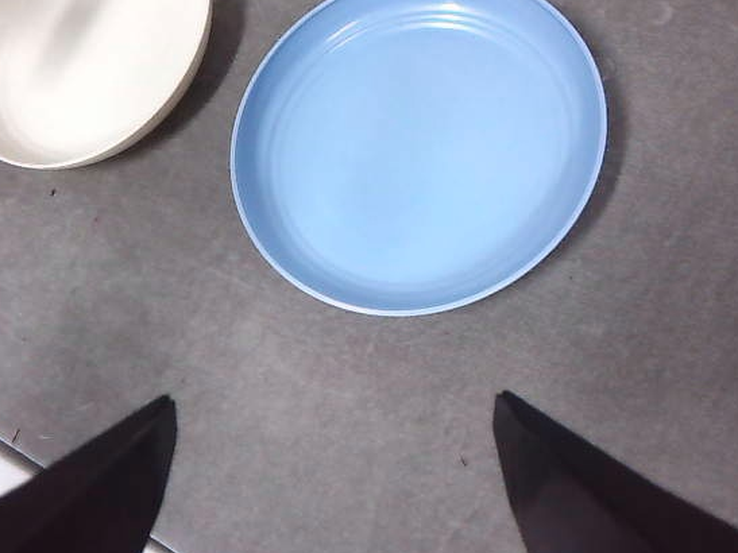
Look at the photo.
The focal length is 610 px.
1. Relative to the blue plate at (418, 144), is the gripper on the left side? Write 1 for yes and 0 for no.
1
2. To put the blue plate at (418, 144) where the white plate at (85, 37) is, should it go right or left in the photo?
left
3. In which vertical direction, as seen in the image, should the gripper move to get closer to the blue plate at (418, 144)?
up
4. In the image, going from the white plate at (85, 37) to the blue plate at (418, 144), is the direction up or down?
down
